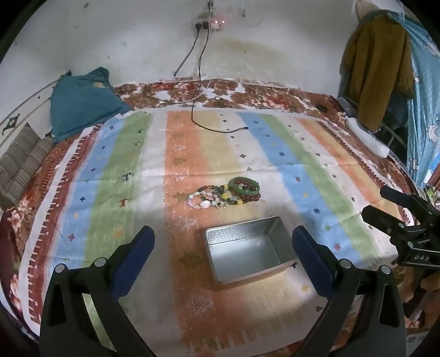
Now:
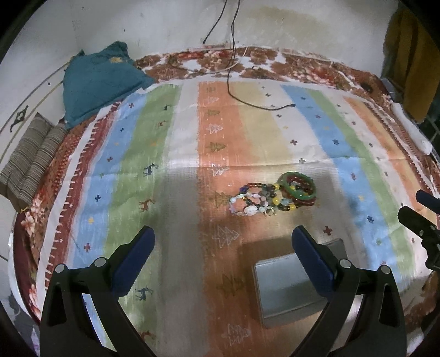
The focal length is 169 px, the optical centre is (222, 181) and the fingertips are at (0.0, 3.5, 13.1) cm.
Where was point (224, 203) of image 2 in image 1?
[184, 199]
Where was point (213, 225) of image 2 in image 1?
[176, 215]
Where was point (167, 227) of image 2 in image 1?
[139, 218]
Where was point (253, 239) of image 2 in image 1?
[207, 225]
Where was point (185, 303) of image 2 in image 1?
[153, 275]
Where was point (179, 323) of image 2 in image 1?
[149, 295]
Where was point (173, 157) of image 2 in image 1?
[145, 167]
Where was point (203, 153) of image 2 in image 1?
[169, 165]
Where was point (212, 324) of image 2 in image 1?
[177, 293]
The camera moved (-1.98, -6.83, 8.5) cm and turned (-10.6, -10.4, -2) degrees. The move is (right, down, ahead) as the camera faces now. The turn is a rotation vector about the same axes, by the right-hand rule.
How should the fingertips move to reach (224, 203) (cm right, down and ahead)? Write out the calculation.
In image 1: (184, 199)
Lens distortion: small
Corrected for the turn = (184, 199) rotated by (10.6, 10.4, 2) degrees = (215, 167)
Shift in y = 167 − 203 = -36 px
Pixels from centre = 167 − 181 = -14 px
Depth = (focal length × move down − pixels from centre × move ahead) ÷ shift = (169 × (-6.83) − (-14) × 8.5) ÷ (-36) = (-1154.27 − (-119)) ÷ (-36) = -1035.27 ÷ (-36) = 28.8 cm
Right of the camera = (x − centre x) × depth ÷ focal length = (224 − 222) × 28.8 ÷ 169 = 0.3 cm
Down from the camera = (y − centre y) × depth ÷ focal length = (203 − 181) × 28.8 ÷ 169 = 3.7 cm
From the fingertips = (right, down, depth) − fingertips = (0.3, 3.7, 28.8) − (0.0, 3.5, 13.1) = (0.3, 0.2, 15.7) cm
Between the fingers? no
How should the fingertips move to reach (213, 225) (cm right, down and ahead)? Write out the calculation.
In image 1: (176, 215)
Lens distortion: small
Corrected for the turn = (176, 215) rotated by (10.6, 10.4, 2) degrees = (208, 182)
Shift in y = 182 − 225 = -43 px
Pixels from centre = 182 − 181 = 1 px
Depth = (focal length × move down − pixels from centre × move ahead) ÷ shift = (169 × (-6.83) − 1 × 8.5) ÷ (-43) = (-1154.27 − 8.5) ÷ (-43) = -1162.77 ÷ (-43) = 27.0 cm
Right of the camera ≈ -1.5 cm
Down from the camera ≈ 7.3 cm
From the fingertips = (right, down, depth) − fingertips = (-1.5, 7.3, 27.0) − (0.0, 3.5, 13.1) = (-1.5, 3.8, 13.9) cm
Between the fingers? no
